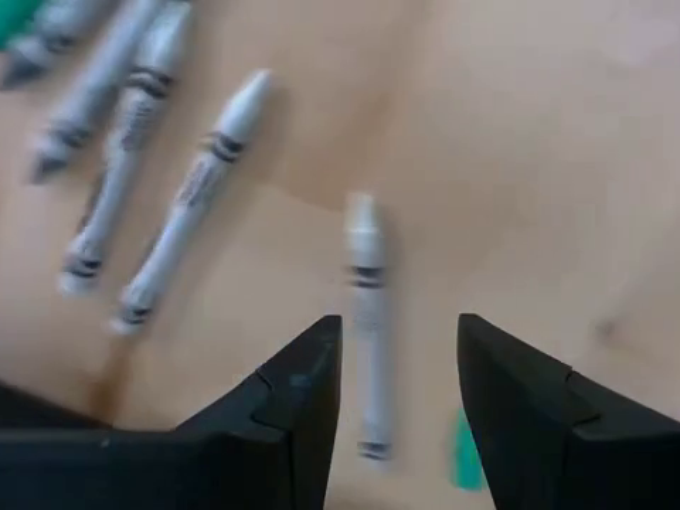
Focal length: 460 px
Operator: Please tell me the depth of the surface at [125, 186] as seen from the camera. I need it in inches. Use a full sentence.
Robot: The surface at [125, 186] is at a depth of 5.5 in.
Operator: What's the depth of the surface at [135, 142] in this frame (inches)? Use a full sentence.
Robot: Looking through the camera, the surface at [135, 142] is about 5.4 in away.
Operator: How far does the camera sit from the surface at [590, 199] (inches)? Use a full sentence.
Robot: Along the camera's viewing axis, the surface at [590, 199] is 5.1 in out.
